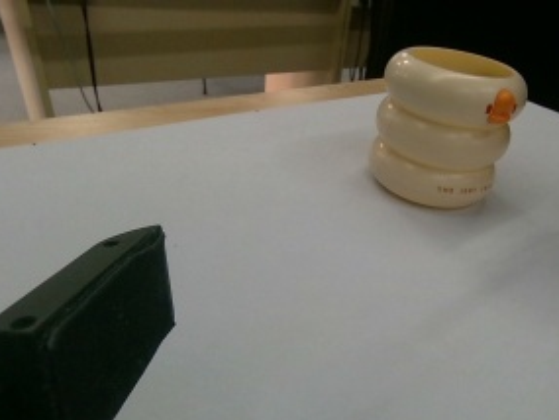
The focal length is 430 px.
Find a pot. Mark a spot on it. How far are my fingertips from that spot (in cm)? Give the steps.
Where the fingertips would meet: at (373, 243), depth ~ 11.2 cm
Pot: at (444, 128), depth ~ 29.2 cm
Ahead = object depth - fingertip depth = 29.2 - 11.2 = 18.0 cm
Right of the fingertips ~ 6.5 cm
Down from the fingertips ~ -7.6 cm
Distance = sqrt(ahead**2 + right**2 + down**2) = sqrt(18.0**2 + 6.5**2 + (-7.6)**2) = 20.6 cm
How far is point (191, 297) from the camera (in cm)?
22.0
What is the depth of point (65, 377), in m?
0.060
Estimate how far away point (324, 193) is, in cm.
32.6
